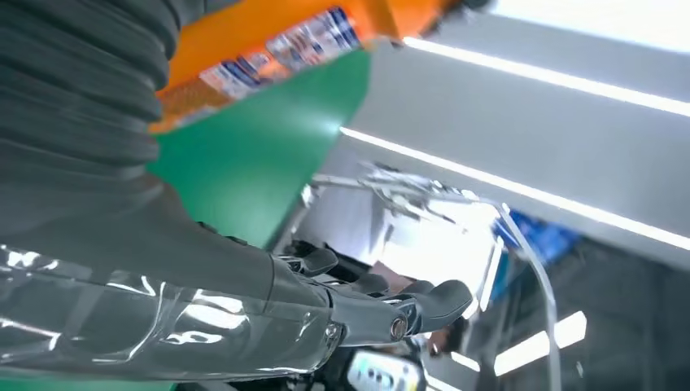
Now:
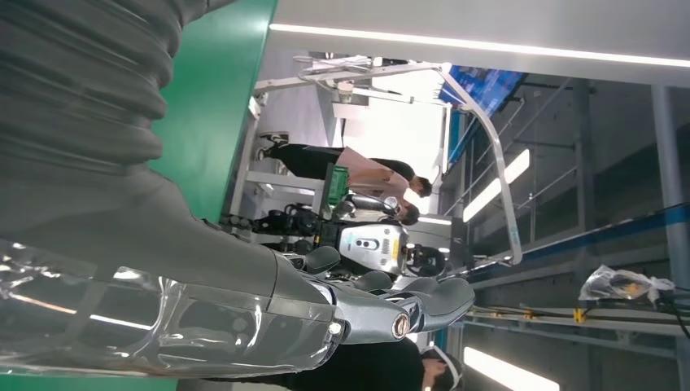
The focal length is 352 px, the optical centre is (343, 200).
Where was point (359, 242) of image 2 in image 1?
[371, 372]
